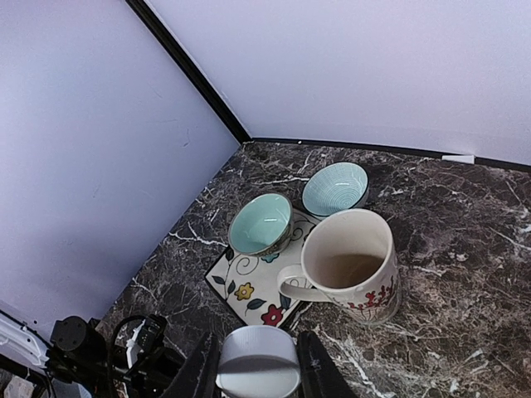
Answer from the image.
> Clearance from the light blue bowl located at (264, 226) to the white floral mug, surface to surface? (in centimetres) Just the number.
9.8
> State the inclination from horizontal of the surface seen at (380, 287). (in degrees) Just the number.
88
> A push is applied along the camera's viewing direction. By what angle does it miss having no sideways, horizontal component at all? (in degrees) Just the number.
54
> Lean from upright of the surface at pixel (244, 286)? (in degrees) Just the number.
86
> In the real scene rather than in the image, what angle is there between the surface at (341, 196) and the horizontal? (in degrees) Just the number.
12
